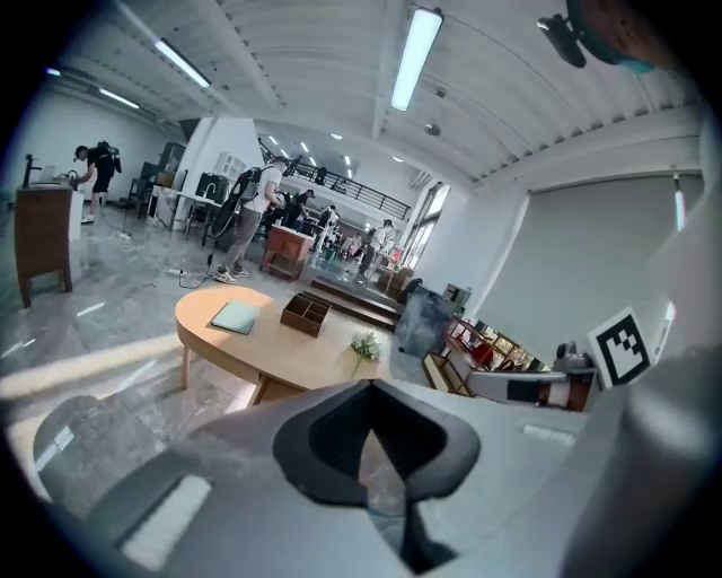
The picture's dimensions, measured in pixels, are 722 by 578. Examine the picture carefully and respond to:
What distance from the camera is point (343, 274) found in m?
3.530

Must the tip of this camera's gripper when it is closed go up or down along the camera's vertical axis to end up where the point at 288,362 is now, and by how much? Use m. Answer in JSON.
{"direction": "down", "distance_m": 0.187}

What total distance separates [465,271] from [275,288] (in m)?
2.538

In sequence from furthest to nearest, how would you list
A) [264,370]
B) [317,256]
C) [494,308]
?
[317,256] > [494,308] > [264,370]

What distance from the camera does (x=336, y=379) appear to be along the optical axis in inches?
22.31

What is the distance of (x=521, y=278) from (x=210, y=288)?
240.4 centimetres

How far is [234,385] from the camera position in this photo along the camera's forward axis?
721mm

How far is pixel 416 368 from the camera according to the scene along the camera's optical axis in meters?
1.707

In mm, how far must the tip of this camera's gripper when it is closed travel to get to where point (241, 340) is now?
625

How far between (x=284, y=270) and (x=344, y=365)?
2316 millimetres

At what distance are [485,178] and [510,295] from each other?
1.908m

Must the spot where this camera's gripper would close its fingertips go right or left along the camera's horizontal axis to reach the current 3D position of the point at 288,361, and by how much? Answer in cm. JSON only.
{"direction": "left", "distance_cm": 28.0}

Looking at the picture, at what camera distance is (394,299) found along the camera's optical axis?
312.9 cm

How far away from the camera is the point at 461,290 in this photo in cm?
189.5

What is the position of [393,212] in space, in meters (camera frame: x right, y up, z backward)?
(0.946, 2.789, -5.458)

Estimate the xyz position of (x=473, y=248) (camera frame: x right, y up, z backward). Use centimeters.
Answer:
(146.6, 61.6, -205.3)

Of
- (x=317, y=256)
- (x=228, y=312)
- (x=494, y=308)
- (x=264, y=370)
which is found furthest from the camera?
(x=317, y=256)

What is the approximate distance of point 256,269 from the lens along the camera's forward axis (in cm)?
242.1

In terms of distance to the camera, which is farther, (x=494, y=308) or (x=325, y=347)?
(x=494, y=308)

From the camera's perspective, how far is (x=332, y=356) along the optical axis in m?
0.682

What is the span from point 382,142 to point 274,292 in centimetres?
271.6

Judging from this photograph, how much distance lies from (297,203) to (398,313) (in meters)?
3.486

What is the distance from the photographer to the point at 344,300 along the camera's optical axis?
99.88 inches

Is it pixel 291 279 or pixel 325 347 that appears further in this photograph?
pixel 291 279

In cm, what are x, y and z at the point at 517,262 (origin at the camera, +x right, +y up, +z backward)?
(158.2, 33.1, -141.4)

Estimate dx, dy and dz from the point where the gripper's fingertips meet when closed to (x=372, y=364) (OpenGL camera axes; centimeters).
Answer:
(2.5, -26.7, -63.3)

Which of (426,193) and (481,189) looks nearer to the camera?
(481,189)
